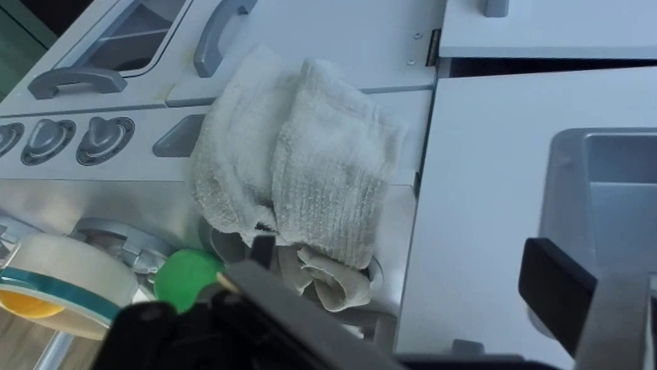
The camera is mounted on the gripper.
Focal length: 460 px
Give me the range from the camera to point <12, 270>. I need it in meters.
Approx. 0.365 meters.
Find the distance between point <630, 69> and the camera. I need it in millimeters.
Approx. 301 millimeters.
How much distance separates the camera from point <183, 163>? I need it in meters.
Approx. 0.349 meters.
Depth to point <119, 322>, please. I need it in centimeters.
Approx. 9.6 centimeters.
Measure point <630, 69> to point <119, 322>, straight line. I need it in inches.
Approx. 13.0 inches.
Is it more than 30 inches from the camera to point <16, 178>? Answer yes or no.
No.
